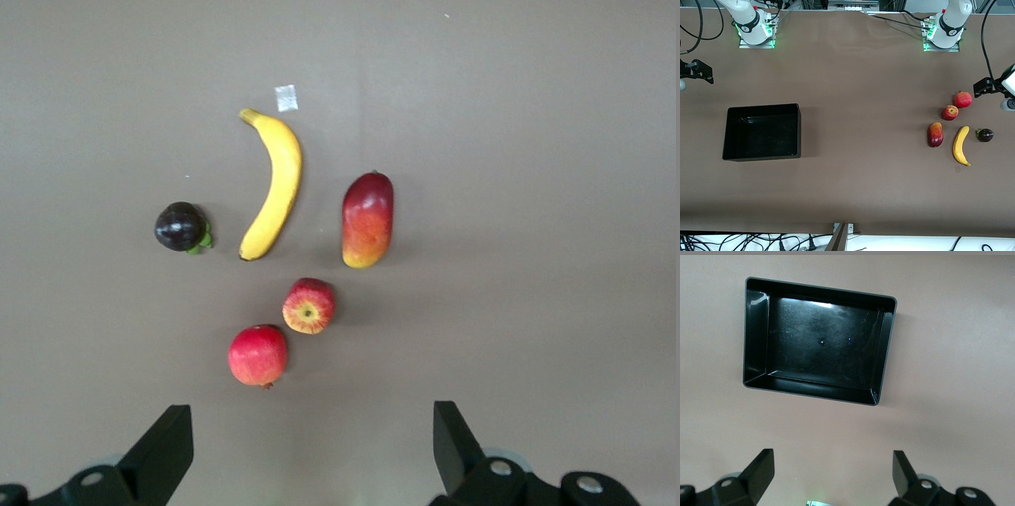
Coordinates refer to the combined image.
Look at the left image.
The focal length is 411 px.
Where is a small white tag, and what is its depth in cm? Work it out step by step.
Location: (284, 98)
Opposite edges: (284, 86), (288, 110)
Size in the image = sqrt((288 - 284)^2 + (110 - 86)^2) = 24 px
Real size: about 3.0 cm
Distance from the camera = focal length * real size / size in the image = 411 * 3.0 / 24 = 51.4 cm
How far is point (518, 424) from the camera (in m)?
0.61
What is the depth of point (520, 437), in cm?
61.9
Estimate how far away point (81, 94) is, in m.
0.52
